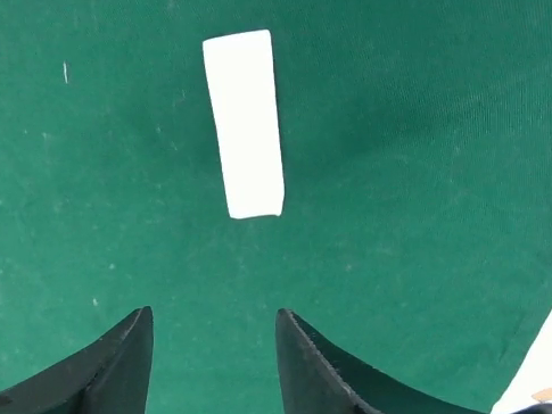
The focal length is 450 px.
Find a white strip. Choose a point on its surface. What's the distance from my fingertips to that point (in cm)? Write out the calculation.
Where the fingertips would meet: at (213, 320), depth ≈ 14.9 cm
White strip: at (239, 63), depth ≈ 16.1 cm
Forward = object depth - fingertip depth = 16.1 - 14.9 = 1.2 cm
Right of the fingertips ≈ 0.9 cm
Down from the fingertips ≈ -9.1 cm
Total distance = √(forward² + right² + down²) = √(1.2² + 0.9² + (-9.1)²) = 9.2 cm
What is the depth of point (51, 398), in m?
0.076
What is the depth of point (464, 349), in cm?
22.6
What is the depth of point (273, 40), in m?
0.156
